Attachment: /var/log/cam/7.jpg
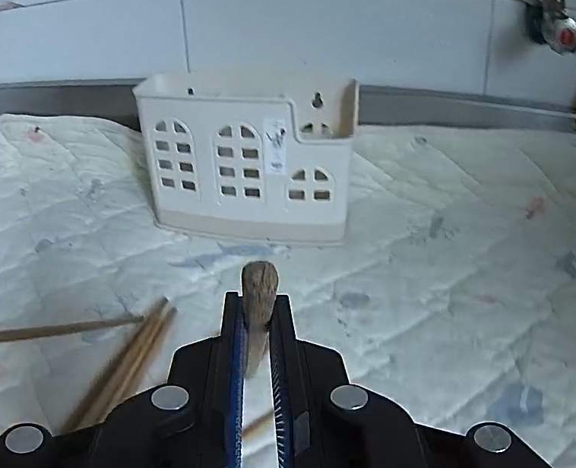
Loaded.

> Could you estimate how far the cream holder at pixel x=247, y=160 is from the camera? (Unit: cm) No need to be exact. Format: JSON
{"answer_cm": 40}
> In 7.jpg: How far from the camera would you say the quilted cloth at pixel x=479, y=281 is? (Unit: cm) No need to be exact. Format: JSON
{"answer_cm": 39}
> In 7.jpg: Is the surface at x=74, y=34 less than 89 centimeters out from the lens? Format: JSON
{"answer": true}
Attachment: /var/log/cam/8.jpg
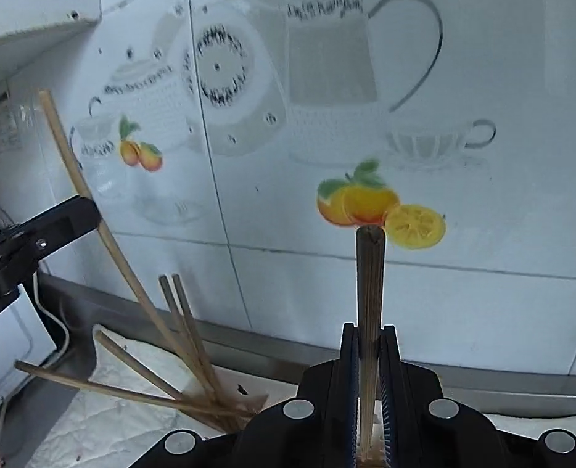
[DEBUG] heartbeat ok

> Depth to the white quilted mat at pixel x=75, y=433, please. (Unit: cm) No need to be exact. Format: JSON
{"answer_cm": 43}
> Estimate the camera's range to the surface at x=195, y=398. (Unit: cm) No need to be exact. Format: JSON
{"answer_cm": 32}
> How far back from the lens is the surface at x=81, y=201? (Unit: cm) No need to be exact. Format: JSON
{"answer_cm": 18}
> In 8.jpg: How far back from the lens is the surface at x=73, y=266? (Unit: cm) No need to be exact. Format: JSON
{"answer_cm": 56}
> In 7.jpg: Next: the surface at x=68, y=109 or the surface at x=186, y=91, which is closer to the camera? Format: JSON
{"answer": "surface at x=186, y=91"}
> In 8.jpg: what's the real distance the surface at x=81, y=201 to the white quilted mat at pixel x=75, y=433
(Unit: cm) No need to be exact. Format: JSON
{"answer_cm": 43}
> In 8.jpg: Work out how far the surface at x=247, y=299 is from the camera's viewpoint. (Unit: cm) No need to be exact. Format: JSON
{"answer_cm": 39}
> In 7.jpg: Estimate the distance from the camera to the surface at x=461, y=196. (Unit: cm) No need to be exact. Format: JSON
{"answer_cm": 48}
